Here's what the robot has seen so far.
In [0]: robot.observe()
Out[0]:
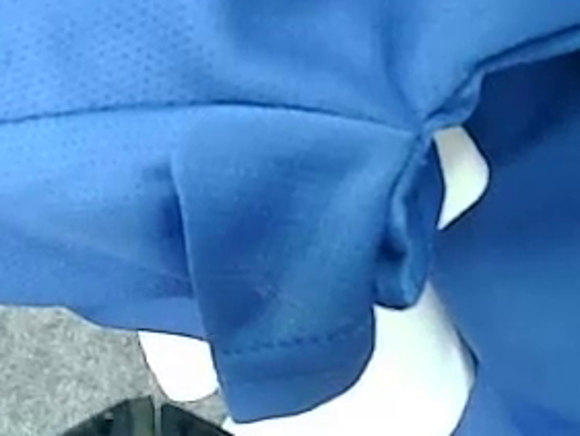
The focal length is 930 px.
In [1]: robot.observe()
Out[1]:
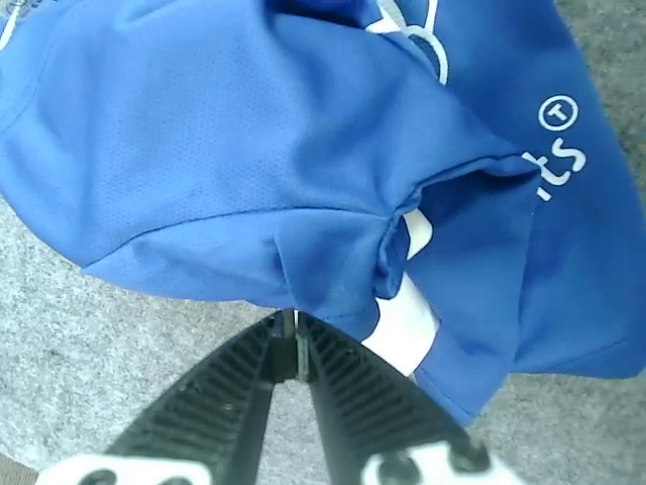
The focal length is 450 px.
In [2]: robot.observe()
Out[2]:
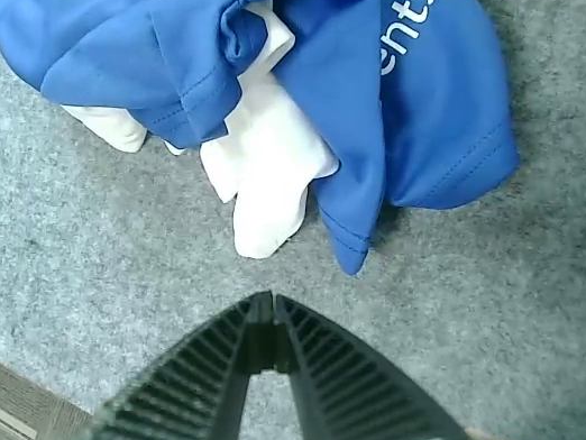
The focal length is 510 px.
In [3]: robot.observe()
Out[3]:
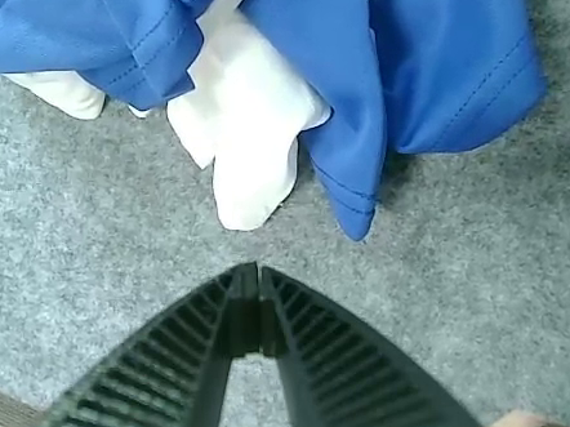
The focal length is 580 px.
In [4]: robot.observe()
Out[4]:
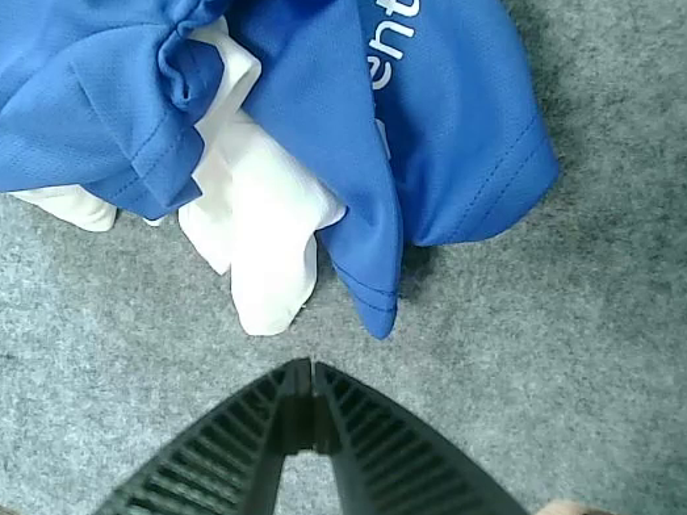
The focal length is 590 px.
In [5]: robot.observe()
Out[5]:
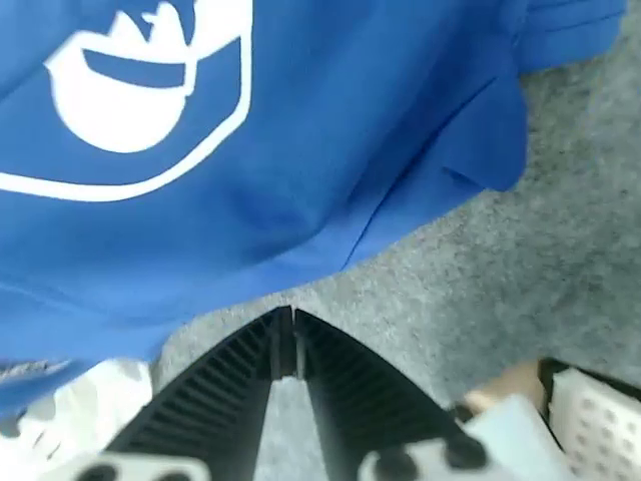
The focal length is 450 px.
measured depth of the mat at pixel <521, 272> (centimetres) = 18.9
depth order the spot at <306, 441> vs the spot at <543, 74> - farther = spot at <306, 441>
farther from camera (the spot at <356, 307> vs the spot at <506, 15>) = spot at <356, 307>
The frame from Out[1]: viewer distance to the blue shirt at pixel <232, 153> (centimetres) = 12.6
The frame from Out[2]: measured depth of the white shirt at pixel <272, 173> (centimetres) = 23.1
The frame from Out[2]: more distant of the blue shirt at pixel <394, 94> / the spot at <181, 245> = spot at <181, 245>
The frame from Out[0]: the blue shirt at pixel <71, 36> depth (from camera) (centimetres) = 12.1
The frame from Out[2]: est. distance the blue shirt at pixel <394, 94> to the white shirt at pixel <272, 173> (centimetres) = 6.6
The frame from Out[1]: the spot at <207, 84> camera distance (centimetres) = 12.1
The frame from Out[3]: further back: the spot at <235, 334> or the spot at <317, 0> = spot at <317, 0>
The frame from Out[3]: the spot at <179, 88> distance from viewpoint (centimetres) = 20.4
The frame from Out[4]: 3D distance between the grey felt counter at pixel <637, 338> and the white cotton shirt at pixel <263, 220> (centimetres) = 14.5
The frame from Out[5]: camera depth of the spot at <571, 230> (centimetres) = 18.3
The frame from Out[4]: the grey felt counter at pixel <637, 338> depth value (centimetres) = 21.9
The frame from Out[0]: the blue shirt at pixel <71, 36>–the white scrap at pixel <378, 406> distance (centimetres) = 9.5
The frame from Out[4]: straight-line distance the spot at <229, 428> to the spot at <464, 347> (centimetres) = 14.8
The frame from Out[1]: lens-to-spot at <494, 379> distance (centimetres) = 18.0
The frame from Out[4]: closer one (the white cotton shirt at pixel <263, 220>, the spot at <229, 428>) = spot at <229, 428>
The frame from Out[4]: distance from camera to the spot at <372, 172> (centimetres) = 19.8
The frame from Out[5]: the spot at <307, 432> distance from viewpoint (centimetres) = 22.1
